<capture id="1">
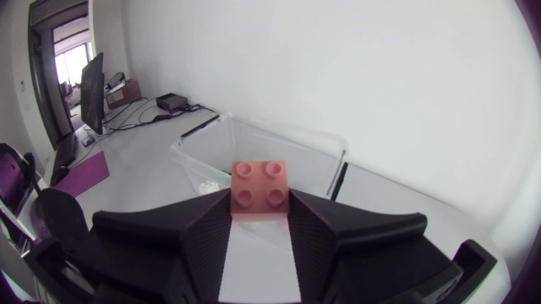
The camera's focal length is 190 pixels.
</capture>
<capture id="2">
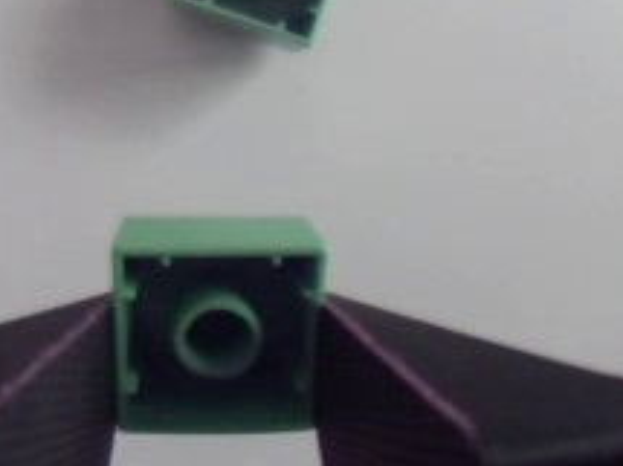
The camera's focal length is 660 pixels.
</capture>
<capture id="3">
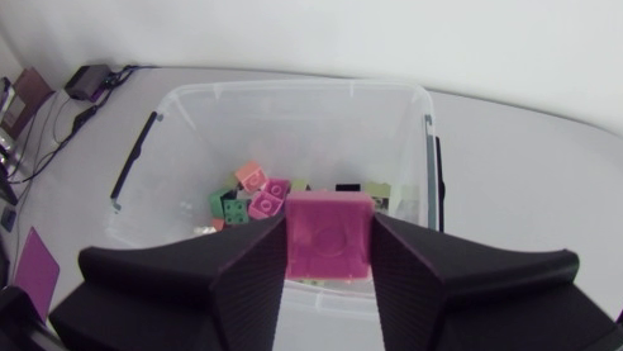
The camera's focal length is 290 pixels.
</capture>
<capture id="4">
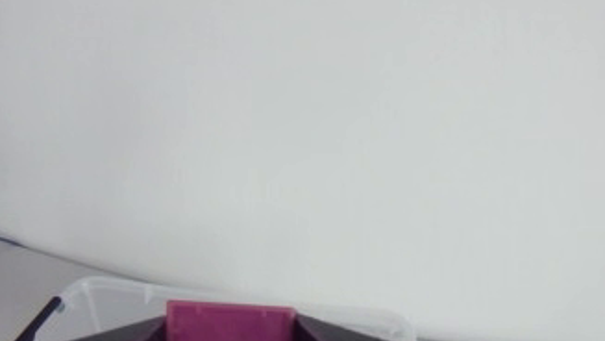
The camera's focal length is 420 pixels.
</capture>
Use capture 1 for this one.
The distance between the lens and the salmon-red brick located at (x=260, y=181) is 108 mm.
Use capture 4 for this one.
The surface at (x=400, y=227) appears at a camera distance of 495 mm.
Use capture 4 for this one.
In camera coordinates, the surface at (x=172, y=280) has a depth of 607 mm.
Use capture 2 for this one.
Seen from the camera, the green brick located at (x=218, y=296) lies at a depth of 98 mm.
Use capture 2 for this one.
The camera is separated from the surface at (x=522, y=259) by 178 mm.
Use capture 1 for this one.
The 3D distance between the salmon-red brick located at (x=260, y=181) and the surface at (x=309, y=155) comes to 284 mm.
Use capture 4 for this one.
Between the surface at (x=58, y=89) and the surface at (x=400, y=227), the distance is 519 mm.
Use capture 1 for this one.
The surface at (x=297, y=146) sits 381 mm from the camera.
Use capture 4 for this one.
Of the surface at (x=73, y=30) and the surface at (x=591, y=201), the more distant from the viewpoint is the surface at (x=73, y=30).
